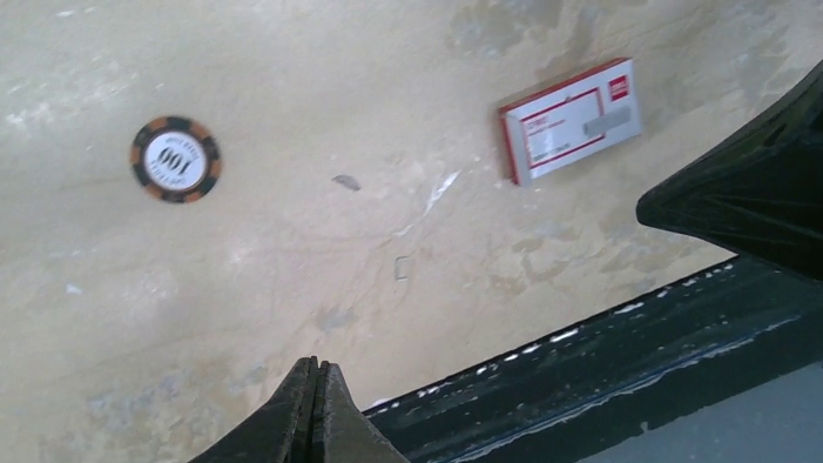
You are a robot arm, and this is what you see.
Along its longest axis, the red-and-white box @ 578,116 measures 7.0 centimeters.
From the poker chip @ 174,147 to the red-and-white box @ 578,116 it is 19.8 centimeters.
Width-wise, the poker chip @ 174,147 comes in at 4.0 centimeters.
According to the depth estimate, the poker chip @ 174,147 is 23.0 centimeters from the camera.
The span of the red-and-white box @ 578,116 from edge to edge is 4.1 centimeters.
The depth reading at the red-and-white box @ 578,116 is 25.2 centimeters.
